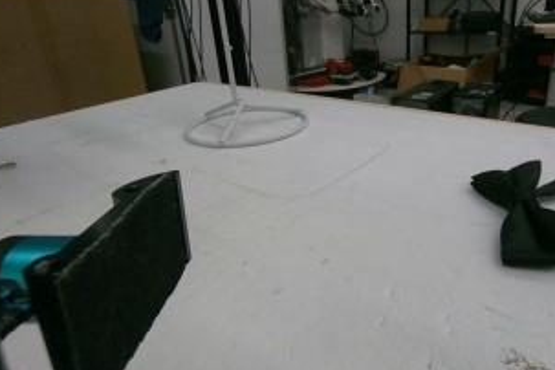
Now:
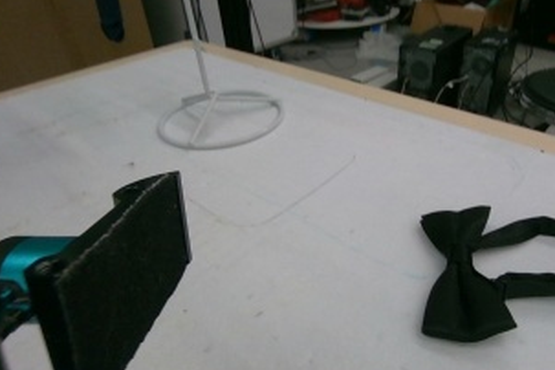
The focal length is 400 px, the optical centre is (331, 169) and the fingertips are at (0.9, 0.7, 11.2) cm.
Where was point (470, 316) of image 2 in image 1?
[547, 242]
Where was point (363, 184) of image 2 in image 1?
[403, 163]
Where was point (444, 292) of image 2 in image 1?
[516, 224]
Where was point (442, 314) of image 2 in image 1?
[519, 241]
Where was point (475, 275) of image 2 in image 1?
[543, 210]
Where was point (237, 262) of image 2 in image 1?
[290, 225]
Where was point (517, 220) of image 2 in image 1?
out of view
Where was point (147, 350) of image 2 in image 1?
[210, 296]
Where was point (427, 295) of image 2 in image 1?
[498, 235]
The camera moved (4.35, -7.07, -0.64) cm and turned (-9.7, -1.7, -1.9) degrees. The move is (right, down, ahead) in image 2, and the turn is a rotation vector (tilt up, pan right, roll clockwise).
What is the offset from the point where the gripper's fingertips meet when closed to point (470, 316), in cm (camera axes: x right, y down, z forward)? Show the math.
Same point in image 1: (547, 242)
Lens distortion: small
With the camera's turn undone = (547, 242) rotated by (9.7, 1.7, 1.9) degrees = (557, 181)
Disparity in y = 181 - 316 = -135 px
Pixels from centre = 181 - 169 = 12 px
Depth = (focal length · move down - pixels from centre · move ahead) / disparity = (400 · (-7.07) - 12 · (-0.64)) / (-135) = (-2828 - (-7.68)) / (-135) = -2820.32 / (-135) = 20.9 cm
Right of the camera = (x - centre x) · depth / focal length = (470 - 331) · 20.9 / 400 = 7.3 cm
Down from the camera = (y - centre y) · depth / focal length = (316 - 169) · 20.9 / 400 = 7.7 cm
Offset = (right, down, depth) - fingertips = (7.3, 7.7, 20.9) - (0.9, 0.7, 11.2) = (6.4, 7.0, 9.7) cm
Between the fingers? no
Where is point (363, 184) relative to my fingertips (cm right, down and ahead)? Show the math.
Same point in image 1: (403, 163)
Lens distortion: small
With the camera's turn undone = (403, 163) rotated by (9.7, 1.7, 1.9) degrees = (418, 97)
Disparity in y = 97 - 184 = -87 px
Pixels from centre = 97 - 169 = -72 px
Depth = (focal length · move down - pixels from centre · move ahead) / disparity = (400 · (-7.07) - (-72) · (-0.64)) / (-87) = (-2828 - 46.08) / (-87) = -2874.08 / (-87) = 33.0 cm
Right of the camera = (x - centre x) · depth / focal length = (363 - 331) · 33.0 / 400 = 2.6 cm
Down from the camera = (y - centre y) · depth / focal length = (184 - 169) · 33.0 / 400 = 1.2 cm
Offset = (right, down, depth) - fingertips = (2.6, 1.2, 33.0) - (0.9, 0.7, 11.2) = (1.7, 0.5, 21.8) cm
Between the fingers? no
